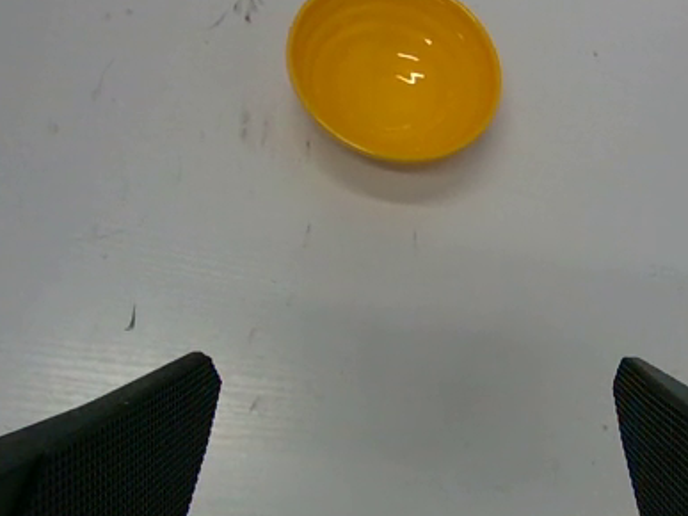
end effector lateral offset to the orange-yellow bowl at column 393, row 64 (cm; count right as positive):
-3
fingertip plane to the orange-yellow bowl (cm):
30
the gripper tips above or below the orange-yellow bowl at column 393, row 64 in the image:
below
